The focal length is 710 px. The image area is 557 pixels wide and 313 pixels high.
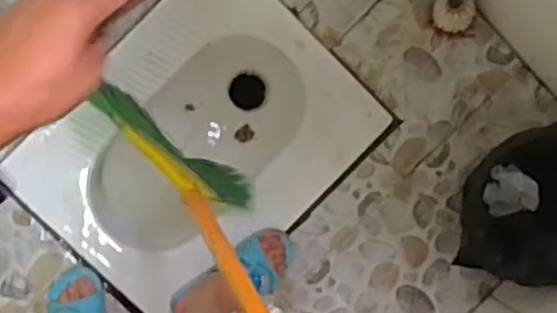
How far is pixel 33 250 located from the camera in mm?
1247

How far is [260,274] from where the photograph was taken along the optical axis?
1224 millimetres

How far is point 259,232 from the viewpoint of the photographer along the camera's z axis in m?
1.256

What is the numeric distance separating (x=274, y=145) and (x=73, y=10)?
0.954m

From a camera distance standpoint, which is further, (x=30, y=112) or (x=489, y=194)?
(x=489, y=194)

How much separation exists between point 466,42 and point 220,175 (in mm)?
489

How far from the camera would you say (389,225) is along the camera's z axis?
126.9 centimetres

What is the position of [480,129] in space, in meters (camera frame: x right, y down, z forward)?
(0.355, -0.048, 1.254)

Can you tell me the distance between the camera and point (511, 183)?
1.228 meters

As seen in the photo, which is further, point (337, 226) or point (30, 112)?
point (337, 226)

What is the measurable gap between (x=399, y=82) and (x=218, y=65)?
34.5 centimetres

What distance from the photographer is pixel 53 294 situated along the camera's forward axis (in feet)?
4.018

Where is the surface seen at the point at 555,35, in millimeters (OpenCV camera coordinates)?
(424, -185, 1094)

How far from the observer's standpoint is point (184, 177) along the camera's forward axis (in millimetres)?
1010

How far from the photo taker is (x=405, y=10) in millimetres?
1237

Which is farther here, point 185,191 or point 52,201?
point 52,201

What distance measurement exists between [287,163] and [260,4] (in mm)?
280

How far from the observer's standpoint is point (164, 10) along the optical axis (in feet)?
3.907

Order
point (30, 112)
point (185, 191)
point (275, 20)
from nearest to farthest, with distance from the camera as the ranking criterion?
point (30, 112), point (185, 191), point (275, 20)

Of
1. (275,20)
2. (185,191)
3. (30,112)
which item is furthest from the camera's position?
(275,20)

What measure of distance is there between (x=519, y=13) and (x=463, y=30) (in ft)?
0.296

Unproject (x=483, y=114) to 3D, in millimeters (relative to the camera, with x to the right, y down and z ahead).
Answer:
(360, -73, 1251)

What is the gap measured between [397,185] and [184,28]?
46.2 cm
